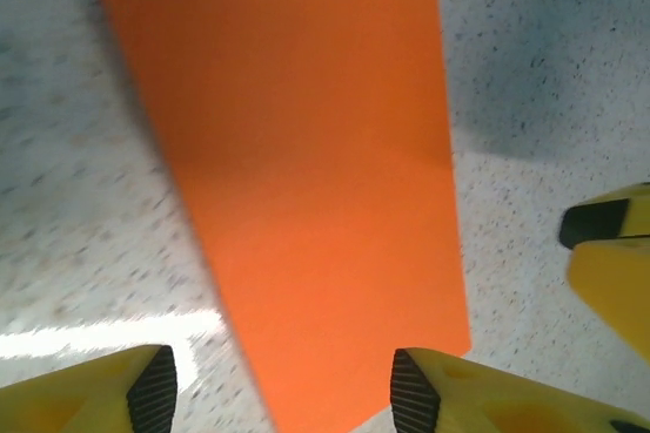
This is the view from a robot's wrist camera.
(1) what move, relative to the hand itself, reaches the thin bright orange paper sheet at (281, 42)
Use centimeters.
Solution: 0.2 to the left / 5.1 up / 8.5 forward
